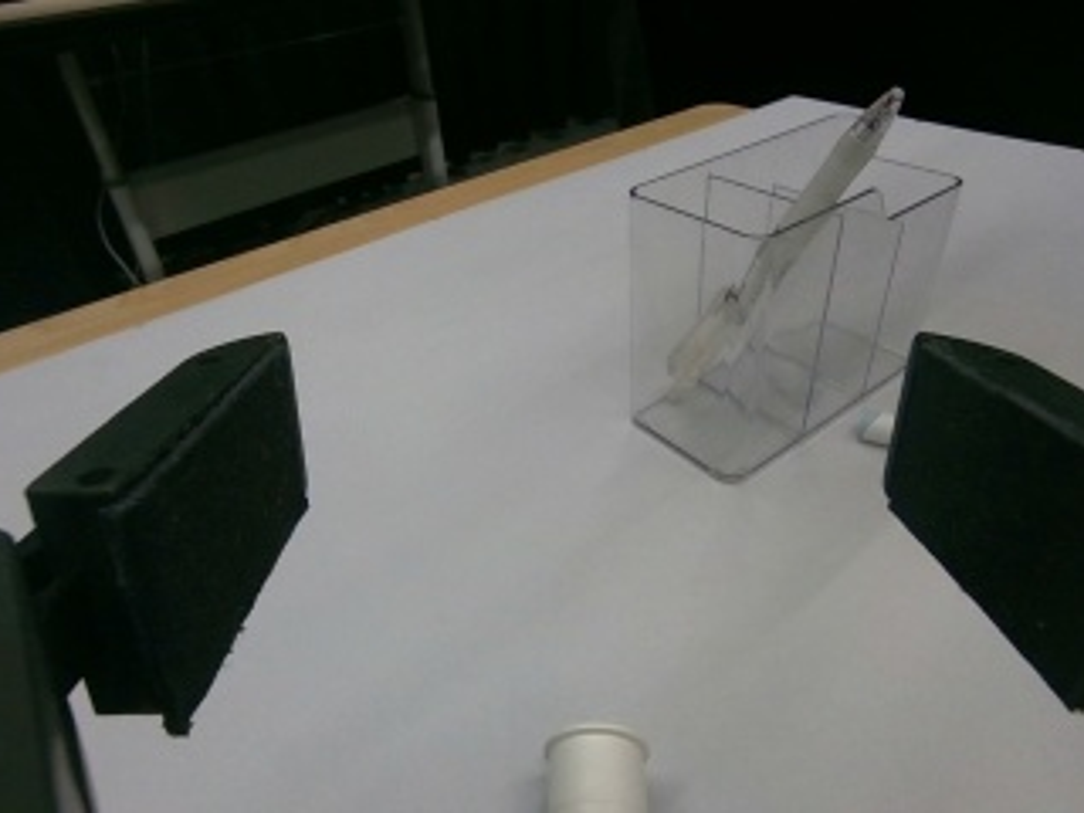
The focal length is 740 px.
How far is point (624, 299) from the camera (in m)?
0.408
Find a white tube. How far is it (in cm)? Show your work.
Position in the image: (597, 753)
Edge pixels: (550, 768), (641, 768)
Size in the image = 641 - 550 = 91 px
Real size ≈ 2.2 cm
Depth = focal length * real size / size in the image = 740 * 2.2 / 91 = 17.9 cm
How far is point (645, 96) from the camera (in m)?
1.652
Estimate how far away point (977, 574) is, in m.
0.078
